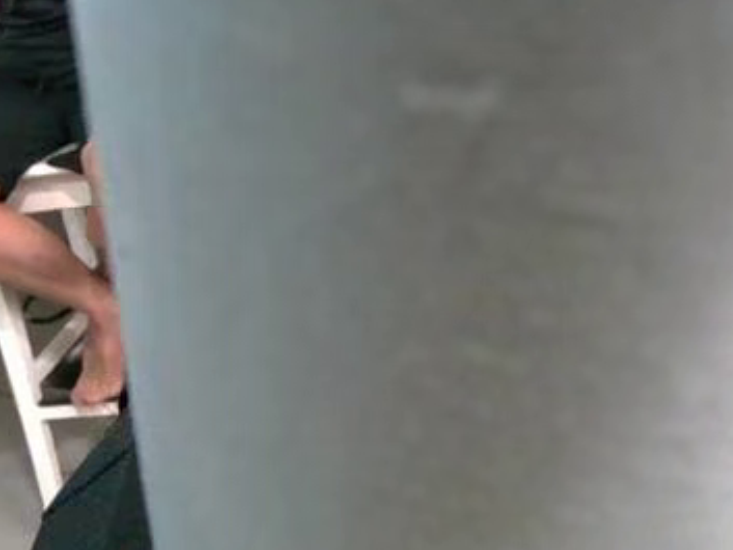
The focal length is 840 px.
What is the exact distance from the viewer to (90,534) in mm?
70

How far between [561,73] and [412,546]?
1.27 inches

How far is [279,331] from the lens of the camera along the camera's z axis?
2.14 inches

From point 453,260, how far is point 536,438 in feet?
0.042

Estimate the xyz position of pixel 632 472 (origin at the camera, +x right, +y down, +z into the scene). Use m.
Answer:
(0.017, 0.012, 0.054)

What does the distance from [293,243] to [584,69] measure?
0.020m

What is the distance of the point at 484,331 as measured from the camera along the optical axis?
0.052m

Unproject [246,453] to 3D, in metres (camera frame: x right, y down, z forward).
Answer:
(-0.008, 0.012, 0.058)

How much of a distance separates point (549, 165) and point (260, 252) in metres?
0.018

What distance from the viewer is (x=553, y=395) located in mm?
52

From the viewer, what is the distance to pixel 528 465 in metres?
0.054

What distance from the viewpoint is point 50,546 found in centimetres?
7.2

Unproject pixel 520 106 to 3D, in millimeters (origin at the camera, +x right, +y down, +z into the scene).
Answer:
(9, -9, 47)

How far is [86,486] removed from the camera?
0.078 meters

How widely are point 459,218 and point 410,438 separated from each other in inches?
0.59

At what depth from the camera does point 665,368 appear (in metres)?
0.052

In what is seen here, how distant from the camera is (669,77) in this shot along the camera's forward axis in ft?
0.156
